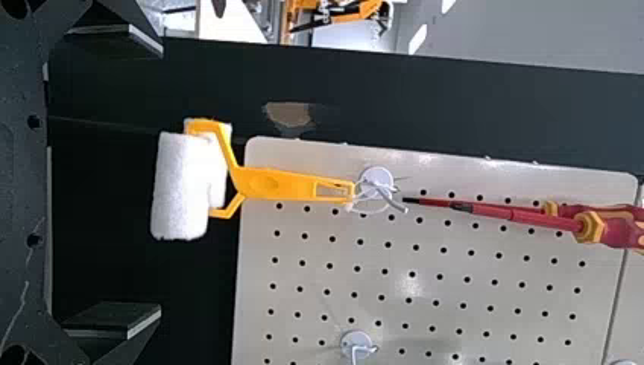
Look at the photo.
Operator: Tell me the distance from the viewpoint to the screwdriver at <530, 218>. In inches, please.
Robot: 10 in.
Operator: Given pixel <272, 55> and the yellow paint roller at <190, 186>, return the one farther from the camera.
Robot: Pixel <272, 55>.
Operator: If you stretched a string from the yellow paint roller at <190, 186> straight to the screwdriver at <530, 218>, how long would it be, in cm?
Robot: 27 cm.
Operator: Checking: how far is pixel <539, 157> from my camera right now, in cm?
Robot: 36 cm.
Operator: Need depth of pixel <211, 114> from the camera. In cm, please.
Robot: 37 cm.
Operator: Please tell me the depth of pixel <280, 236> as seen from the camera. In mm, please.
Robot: 341 mm.
